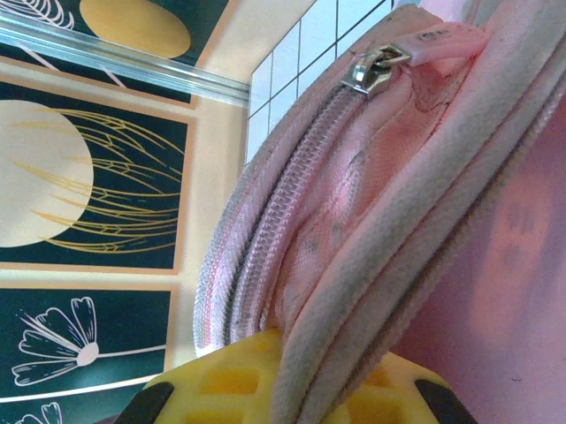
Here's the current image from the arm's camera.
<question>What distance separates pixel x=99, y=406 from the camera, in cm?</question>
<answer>About 61.7 cm.</answer>
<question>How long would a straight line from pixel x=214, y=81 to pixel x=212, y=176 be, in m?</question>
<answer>Roughly 0.205 m in a straight line.</answer>
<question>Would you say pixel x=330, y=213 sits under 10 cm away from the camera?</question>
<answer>yes</answer>
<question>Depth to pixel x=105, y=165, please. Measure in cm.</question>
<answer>Close to 66.1 cm.</answer>
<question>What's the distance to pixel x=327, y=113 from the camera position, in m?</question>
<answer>About 0.075 m.</answer>
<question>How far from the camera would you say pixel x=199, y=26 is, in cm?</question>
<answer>Approximately 59.6 cm.</answer>
